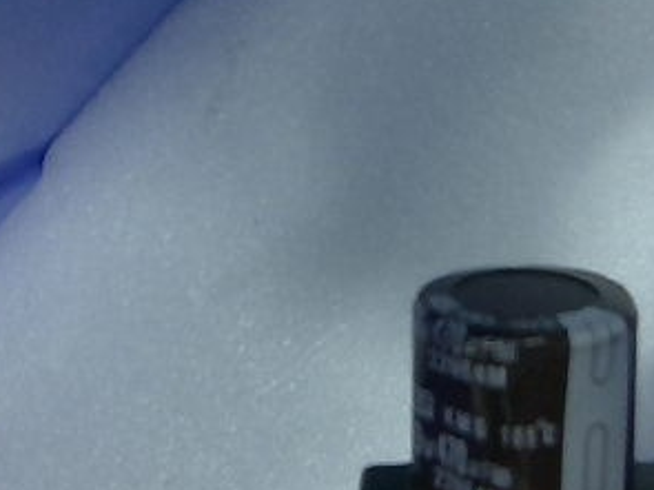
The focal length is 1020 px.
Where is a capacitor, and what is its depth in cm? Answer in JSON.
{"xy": [524, 351], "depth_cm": 12.7}
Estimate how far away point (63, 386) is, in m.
0.222
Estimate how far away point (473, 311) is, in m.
0.132
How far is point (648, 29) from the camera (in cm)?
20.7
